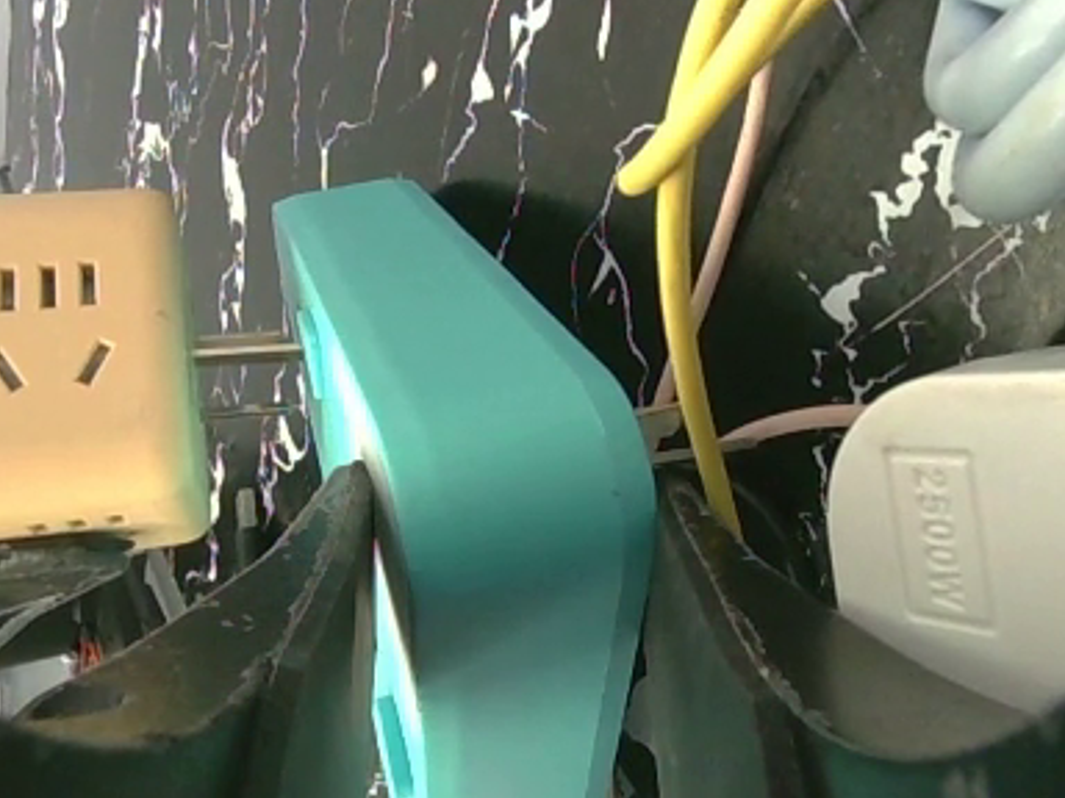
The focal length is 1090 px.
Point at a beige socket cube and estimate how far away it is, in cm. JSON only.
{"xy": [1, 372], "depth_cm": 17.4}
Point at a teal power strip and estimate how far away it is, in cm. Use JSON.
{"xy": [495, 433], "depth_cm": 12.4}
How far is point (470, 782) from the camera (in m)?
0.149
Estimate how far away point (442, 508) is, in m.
0.120
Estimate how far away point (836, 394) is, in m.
0.154
